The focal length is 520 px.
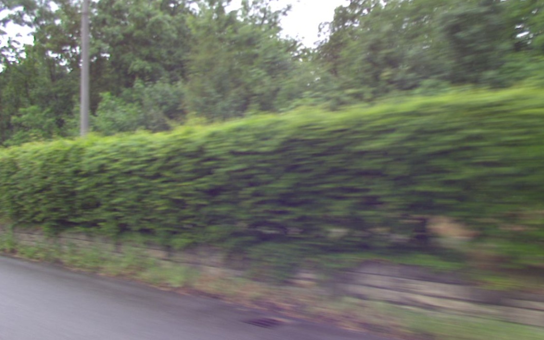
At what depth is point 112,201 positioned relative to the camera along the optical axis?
10430 mm

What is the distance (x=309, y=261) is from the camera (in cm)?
694

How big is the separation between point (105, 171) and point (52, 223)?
3321 mm

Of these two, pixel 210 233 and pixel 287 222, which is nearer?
pixel 287 222

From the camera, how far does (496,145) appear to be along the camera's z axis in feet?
16.9

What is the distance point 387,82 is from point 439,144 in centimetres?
1001

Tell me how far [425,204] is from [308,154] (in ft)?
5.25

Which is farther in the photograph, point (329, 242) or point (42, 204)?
point (42, 204)

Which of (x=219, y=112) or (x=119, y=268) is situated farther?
(x=219, y=112)

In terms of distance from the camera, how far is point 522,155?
4.99m

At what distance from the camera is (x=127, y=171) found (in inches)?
379

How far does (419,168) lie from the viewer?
224 inches

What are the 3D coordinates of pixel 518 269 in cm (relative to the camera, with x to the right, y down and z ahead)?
(254, 100, 532)

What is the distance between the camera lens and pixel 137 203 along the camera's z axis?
969 centimetres

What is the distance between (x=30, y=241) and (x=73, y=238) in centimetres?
252

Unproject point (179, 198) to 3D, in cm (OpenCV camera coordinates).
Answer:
(-157, 48, 881)

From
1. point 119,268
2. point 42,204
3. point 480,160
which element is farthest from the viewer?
point 42,204

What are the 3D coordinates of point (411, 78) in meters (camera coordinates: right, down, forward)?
(3.81, -2.41, 14.22)

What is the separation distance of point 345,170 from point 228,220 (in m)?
2.43

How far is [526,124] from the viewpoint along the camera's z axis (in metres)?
4.99

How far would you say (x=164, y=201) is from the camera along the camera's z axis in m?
9.04

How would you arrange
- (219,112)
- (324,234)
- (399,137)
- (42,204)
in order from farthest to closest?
(219,112) > (42,204) > (324,234) > (399,137)

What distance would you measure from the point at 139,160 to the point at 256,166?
126 inches
